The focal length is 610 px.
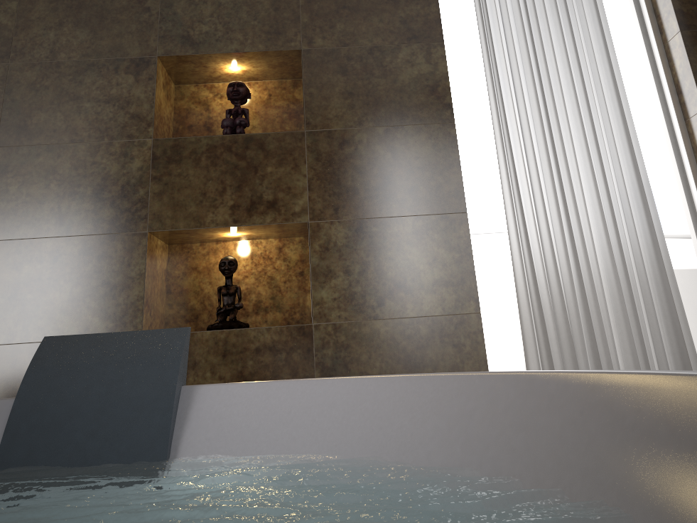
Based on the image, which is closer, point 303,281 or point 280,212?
point 280,212

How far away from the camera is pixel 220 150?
232 centimetres

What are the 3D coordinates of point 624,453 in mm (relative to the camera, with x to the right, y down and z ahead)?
(294, 198, 719)

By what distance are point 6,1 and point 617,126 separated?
2.53 metres

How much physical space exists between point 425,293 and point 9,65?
186cm

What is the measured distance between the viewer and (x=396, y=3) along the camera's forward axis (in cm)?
242

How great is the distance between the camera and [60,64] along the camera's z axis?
2357mm

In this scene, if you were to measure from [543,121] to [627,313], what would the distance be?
74 cm

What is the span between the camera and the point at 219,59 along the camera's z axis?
243cm

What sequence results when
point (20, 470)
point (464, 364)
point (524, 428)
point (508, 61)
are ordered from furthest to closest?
point (508, 61)
point (464, 364)
point (20, 470)
point (524, 428)

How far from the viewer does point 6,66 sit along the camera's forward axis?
2.35m

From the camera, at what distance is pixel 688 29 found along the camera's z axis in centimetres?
243

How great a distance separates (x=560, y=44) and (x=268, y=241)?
1435 mm

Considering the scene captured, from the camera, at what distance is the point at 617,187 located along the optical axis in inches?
90.8

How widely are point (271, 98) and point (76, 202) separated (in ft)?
2.98

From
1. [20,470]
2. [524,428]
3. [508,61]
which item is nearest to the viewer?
[524,428]

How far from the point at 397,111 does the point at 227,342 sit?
1049 mm

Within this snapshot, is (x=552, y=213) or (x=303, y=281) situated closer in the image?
(x=552, y=213)

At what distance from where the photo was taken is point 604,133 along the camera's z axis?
2336 millimetres

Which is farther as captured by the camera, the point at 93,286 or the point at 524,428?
the point at 93,286

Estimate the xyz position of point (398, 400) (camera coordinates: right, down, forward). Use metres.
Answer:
(0.09, 0.23, 1.14)

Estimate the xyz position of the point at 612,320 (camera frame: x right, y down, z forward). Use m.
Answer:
(0.92, 0.20, 2.25)

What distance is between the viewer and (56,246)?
226 centimetres
